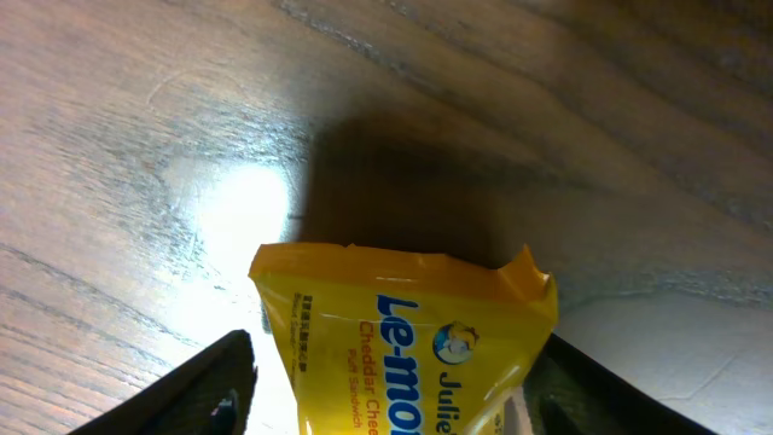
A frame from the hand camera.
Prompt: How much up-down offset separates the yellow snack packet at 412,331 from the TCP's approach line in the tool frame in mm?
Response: up 20

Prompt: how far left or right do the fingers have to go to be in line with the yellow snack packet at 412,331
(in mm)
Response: right 6

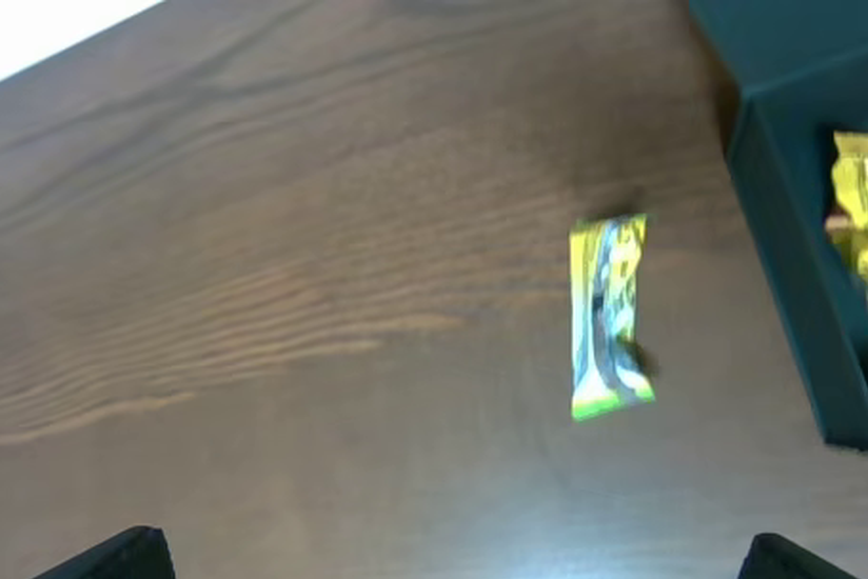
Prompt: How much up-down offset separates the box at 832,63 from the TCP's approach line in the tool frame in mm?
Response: up 63

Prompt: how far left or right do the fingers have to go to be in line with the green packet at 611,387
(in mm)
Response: right 93

